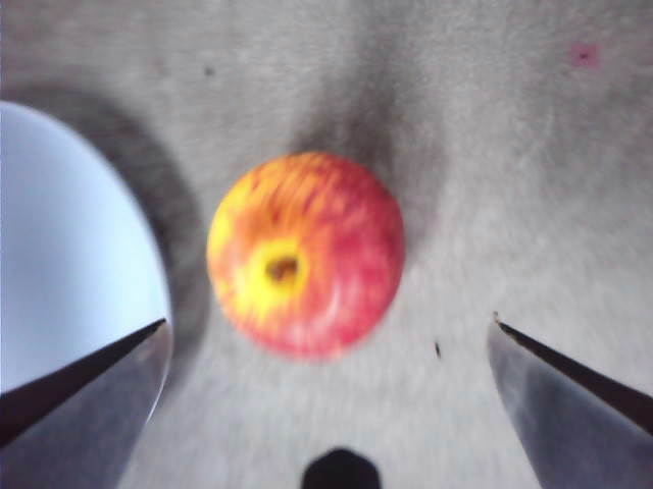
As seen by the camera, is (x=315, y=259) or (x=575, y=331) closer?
(x=315, y=259)

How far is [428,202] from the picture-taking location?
20.3 centimetres

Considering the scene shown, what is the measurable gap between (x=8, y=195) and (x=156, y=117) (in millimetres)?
105

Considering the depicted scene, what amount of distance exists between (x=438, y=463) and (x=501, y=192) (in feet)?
0.428

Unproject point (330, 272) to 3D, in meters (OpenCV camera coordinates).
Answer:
(-0.001, 0.010, 0.149)

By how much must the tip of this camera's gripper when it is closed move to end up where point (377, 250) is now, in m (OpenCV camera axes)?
(0.014, -0.024, 0.017)

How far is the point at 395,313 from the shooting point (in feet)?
0.704

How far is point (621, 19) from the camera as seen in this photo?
175 mm

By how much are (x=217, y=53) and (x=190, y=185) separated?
6.5 cm

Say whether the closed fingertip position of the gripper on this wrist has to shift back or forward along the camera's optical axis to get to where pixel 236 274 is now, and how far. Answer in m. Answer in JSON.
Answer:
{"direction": "forward", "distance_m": 0.028}

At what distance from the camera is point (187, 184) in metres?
0.231

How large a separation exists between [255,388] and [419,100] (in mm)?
163

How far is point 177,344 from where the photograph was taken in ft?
0.810

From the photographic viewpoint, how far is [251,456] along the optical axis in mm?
245

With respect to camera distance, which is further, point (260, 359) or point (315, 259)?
point (260, 359)

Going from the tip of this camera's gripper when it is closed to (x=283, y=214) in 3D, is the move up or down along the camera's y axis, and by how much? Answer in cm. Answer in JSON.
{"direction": "up", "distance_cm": 3.5}

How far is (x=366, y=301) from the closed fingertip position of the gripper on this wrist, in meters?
0.022

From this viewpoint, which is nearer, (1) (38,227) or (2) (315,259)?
(2) (315,259)

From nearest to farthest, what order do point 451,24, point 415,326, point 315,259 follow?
point 315,259
point 451,24
point 415,326

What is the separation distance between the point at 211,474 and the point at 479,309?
17.1cm

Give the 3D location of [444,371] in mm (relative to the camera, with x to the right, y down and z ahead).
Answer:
(51, 59, 212)

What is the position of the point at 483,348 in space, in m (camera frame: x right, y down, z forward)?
(0.066, 0.047, 0.206)

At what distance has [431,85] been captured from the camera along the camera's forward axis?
0.195 metres

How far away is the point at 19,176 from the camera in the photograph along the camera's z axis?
0.254m

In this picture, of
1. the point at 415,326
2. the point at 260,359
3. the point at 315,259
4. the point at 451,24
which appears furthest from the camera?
the point at 260,359

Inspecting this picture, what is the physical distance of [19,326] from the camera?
27.1 centimetres

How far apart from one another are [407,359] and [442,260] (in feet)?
0.164
